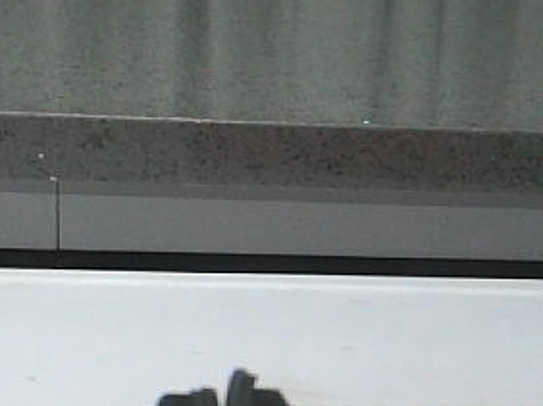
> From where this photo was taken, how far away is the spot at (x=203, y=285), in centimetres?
Approx. 55.6cm.
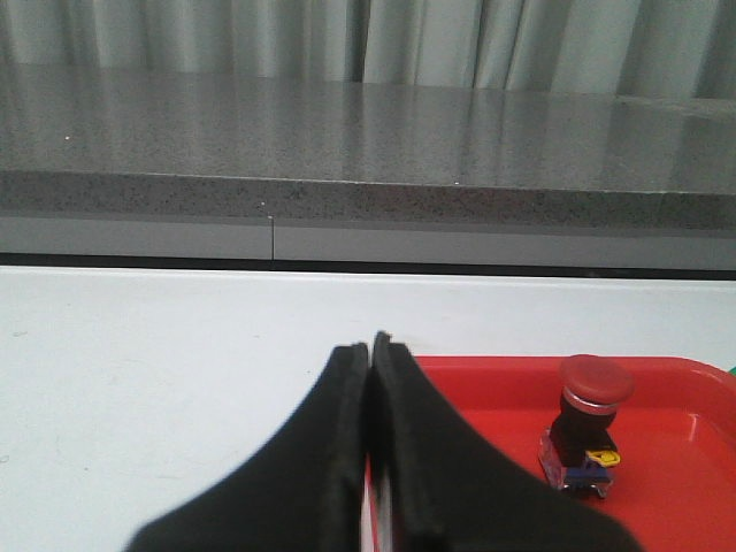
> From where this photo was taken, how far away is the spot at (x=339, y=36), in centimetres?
Approx. 99.3cm.
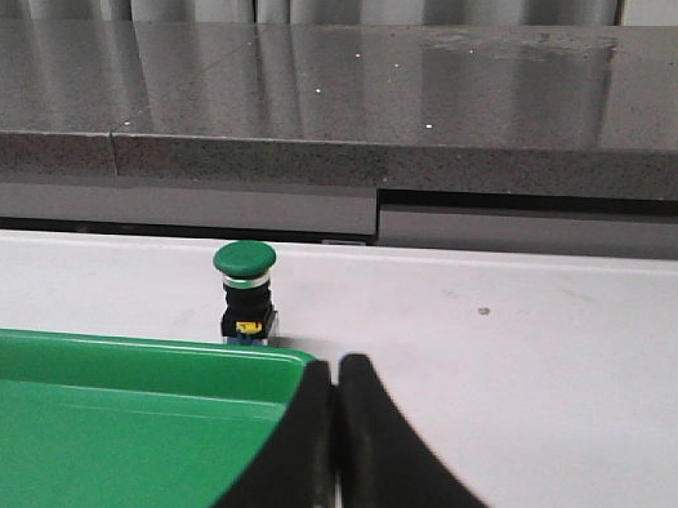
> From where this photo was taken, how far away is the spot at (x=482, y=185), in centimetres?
Approx. 50.9cm.
